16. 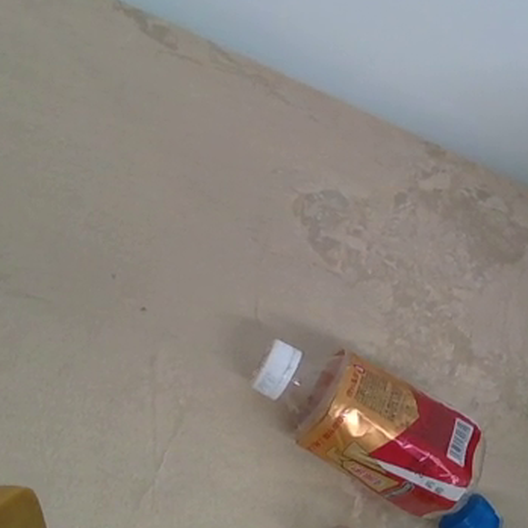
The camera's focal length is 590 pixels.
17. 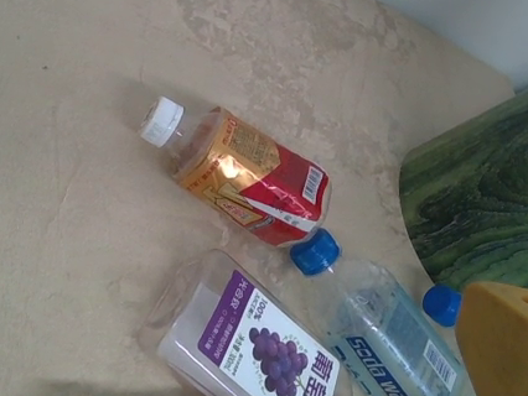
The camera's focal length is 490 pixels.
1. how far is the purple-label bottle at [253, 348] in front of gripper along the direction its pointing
11.8 cm or so.
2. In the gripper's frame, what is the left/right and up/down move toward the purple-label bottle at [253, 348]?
Move 2.3 cm to the right and 15.3 cm down to align with the purple-label bottle at [253, 348].
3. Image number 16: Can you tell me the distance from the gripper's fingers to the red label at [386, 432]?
About 21.7 cm from the red label at [386, 432].
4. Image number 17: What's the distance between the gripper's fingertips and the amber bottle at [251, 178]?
I'd put it at 20.9 cm.
